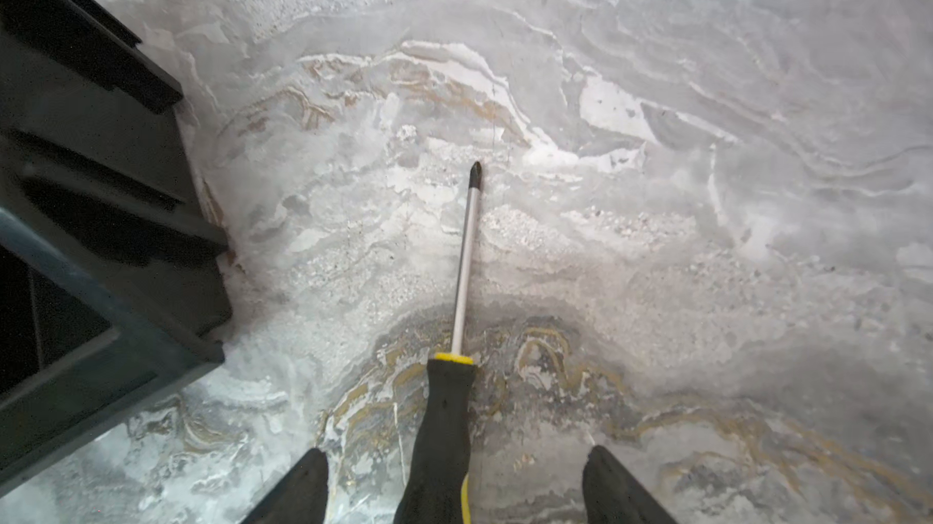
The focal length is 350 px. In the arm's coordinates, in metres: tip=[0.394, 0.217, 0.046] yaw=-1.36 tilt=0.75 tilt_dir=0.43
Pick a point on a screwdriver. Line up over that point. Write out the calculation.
Screwdriver: at (432, 523)
Where the gripper would land: (461, 452)
Error right in the image ≈ -0.008 m
Error up in the image ≈ -0.017 m
Image right, in the arm's axes = (cos(yaw), sin(yaw)) = (cos(-1.36), sin(-1.36)) = (0.209, -0.978)
Image up, in the arm's axes = (-sin(yaw), cos(yaw)) = (0.978, 0.209)
Move = error right · image right + error up · image up = -0.008 · (0.209, -0.978) + (-0.017) · (0.978, 0.209) = (-0.018, 0.004) m
New position = tip + move = (0.394, 0.217) + (-0.018, 0.004) = (0.376, 0.221) m
Distance to move = √((-0.018)² + 0.004²) = 0.018 m
Lined up before the move (within 0.02 m)? 0.018 < 0.02, so yes
